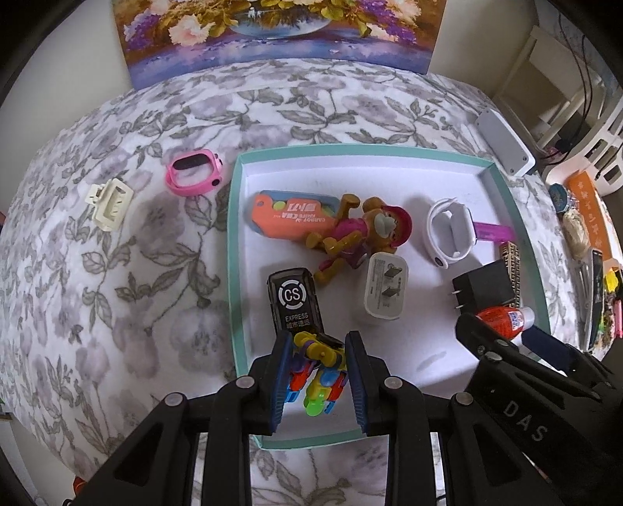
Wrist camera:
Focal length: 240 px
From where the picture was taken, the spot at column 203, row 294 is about 17.7 cm away.
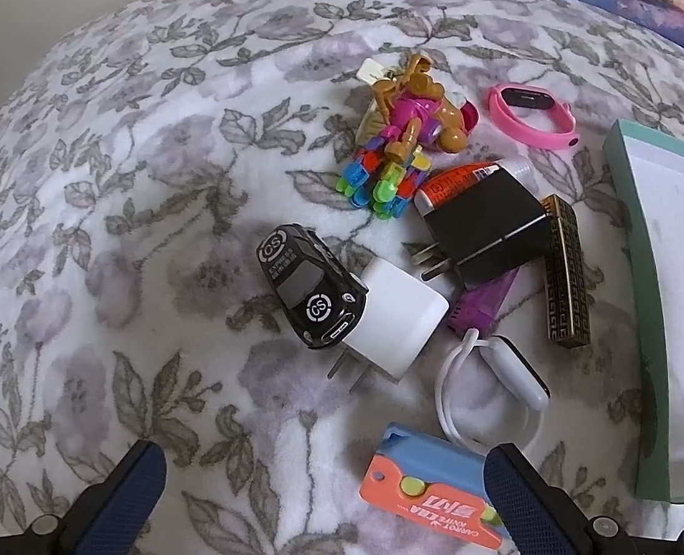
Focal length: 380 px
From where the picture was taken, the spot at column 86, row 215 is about 24.6 cm away.
